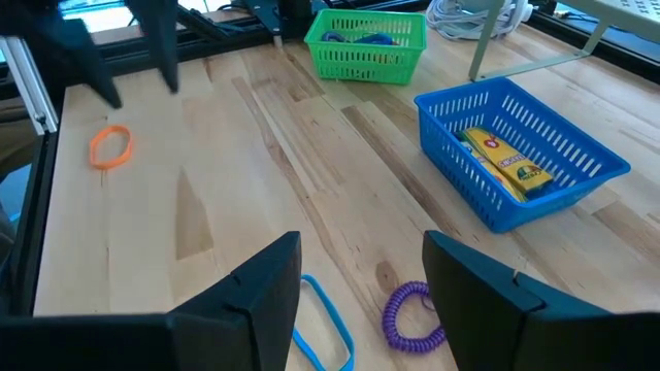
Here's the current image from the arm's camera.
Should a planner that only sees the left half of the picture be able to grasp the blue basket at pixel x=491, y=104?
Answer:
no
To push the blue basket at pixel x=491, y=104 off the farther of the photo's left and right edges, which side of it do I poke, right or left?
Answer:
right
